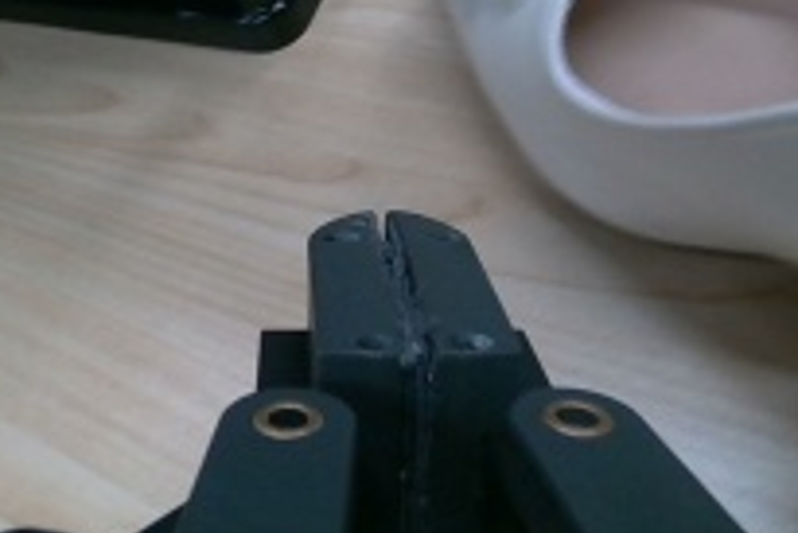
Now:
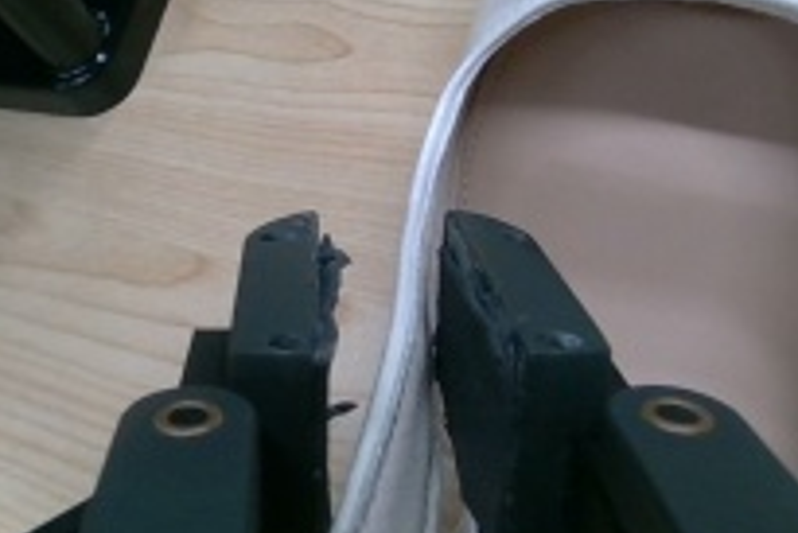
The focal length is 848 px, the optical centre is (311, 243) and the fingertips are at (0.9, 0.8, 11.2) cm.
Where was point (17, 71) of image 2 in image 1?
[205, 13]
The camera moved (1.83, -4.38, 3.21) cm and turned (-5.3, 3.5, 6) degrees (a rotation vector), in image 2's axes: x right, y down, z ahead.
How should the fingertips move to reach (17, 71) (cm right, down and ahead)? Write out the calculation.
Match in image 1: (205, 13)
Lens distortion: small
Without the rotation = (205, 13) rotated by (5.3, -3.5, -6) degrees = (119, -61)
Disparity in y = -61 - 71 = -132 px
Pixels from centre = -61 - 243 = -304 px
Depth = (focal length * move down - pixels from centre * move ahead) / disparity = (848 * (-4.38) - (-304) * 3.21) / (-132) = (-3714.24 - (-975.84)) / (-132) = -2738.4 / (-132) = 20.7 cm
Right of the camera = (x - centre x) * depth / focal length = (17 - 311) * 20.7 / 848 = -7.2 cm
Down from the camera = (y - centre y) * depth / focal length = (71 - 243) * 20.7 / 848 = -4.2 cm
From the fingertips = (right, down, depth) - fingertips = (-7.2, -4.2, 20.7) - (0.9, 0.8, 11.2) = (-8.1, -5.0, 9.5) cm
Between the fingers? no
